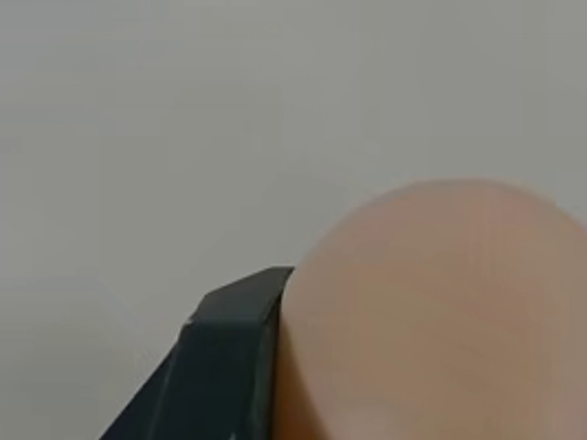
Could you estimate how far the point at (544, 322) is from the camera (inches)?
The point at (544, 322) is at a depth of 2.9 in.
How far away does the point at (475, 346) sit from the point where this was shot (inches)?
From the lens, the point at (475, 346) is about 2.8 in away.
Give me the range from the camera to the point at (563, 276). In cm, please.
The point at (563, 276) has a depth from the camera of 7.7 cm.
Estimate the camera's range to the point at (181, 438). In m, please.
The z-distance from the camera to the point at (181, 438) is 0.064 m.
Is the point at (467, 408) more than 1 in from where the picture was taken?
yes
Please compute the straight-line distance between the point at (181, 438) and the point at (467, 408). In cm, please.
Between the point at (181, 438) and the point at (467, 408), the distance is 2.3 cm.
